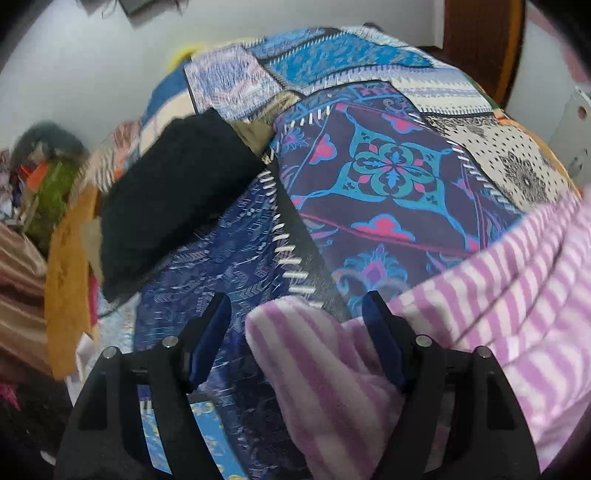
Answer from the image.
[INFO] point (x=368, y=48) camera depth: 298 millimeters
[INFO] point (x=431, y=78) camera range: 247 millimeters
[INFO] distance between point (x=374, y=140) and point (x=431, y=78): 231 millimeters
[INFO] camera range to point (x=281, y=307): 108 millimeters
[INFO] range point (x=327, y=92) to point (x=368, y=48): 229 millimeters
